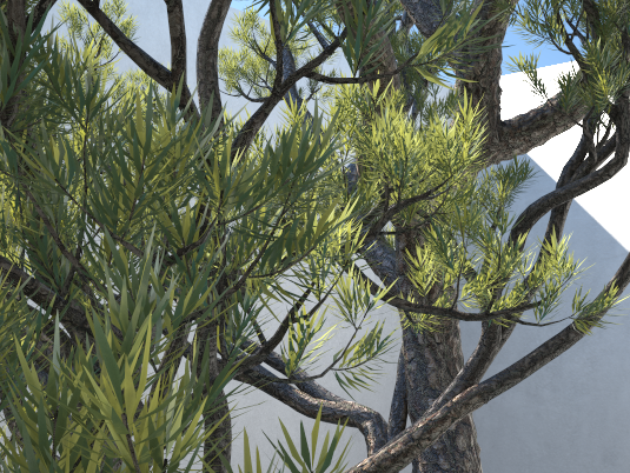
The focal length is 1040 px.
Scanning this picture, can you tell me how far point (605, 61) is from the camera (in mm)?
1330

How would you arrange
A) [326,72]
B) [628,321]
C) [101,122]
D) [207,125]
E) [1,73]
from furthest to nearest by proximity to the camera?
[326,72] → [628,321] → [101,122] → [207,125] → [1,73]

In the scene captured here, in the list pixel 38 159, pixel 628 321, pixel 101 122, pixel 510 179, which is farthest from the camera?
pixel 628 321

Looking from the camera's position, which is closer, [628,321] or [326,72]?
[628,321]

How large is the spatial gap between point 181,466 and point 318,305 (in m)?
4.60

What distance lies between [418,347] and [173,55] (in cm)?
157

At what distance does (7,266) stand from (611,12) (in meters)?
1.09

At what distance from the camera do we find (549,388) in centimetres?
561

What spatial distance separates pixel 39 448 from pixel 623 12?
1289 mm

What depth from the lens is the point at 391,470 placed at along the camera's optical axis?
1.56 m

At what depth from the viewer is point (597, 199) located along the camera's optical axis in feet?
18.2

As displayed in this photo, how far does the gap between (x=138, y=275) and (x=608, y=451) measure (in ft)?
17.3

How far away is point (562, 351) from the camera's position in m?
1.47

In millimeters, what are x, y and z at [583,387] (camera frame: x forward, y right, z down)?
(5445, 1424, 797)

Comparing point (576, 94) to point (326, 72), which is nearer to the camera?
point (576, 94)

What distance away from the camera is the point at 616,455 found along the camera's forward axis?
523 centimetres

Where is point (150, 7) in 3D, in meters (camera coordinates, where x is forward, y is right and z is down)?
(5.06, -0.77, -1.05)

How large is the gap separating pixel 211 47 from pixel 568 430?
480 cm

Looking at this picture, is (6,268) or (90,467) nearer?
(90,467)

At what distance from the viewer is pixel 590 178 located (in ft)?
4.65

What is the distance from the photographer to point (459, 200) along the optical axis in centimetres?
94

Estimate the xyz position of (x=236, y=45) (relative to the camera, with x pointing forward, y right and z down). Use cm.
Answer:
(538, -39, -94)

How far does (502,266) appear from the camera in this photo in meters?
0.94
